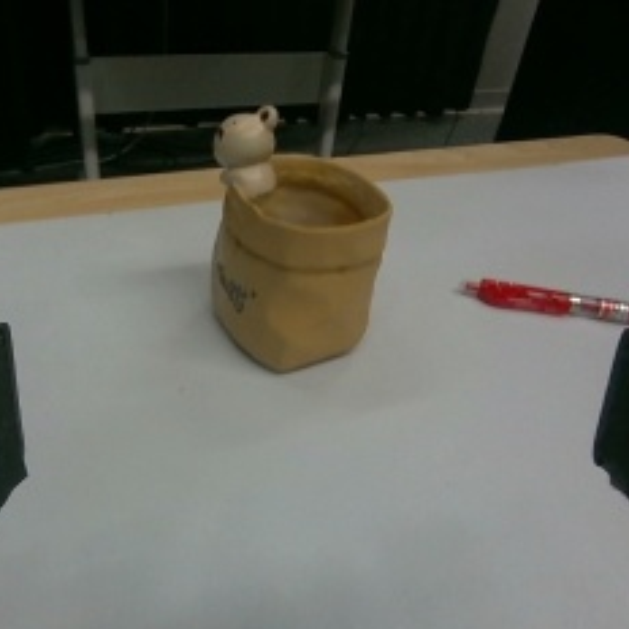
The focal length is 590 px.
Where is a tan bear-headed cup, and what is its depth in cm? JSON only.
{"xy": [302, 237], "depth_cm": 23.7}
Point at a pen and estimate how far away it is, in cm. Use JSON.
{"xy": [505, 294], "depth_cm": 33.8}
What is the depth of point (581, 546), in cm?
21.8
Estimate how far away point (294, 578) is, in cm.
20.2
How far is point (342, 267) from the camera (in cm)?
24.9
